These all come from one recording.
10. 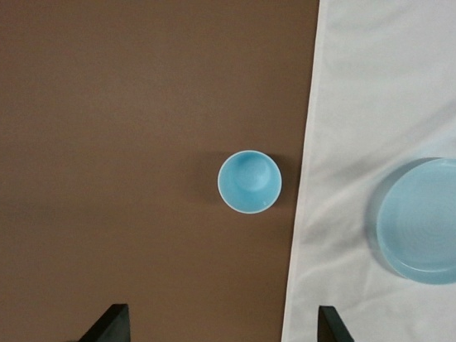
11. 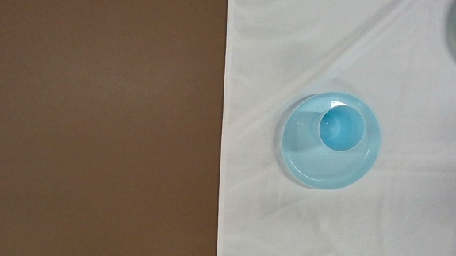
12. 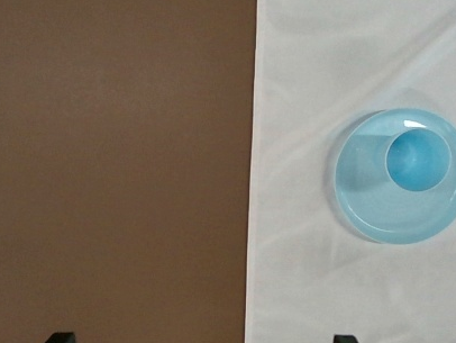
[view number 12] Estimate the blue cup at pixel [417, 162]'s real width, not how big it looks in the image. The blue cup at pixel [417, 162]: about 82 mm.
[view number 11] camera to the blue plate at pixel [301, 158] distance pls 598 mm or so.
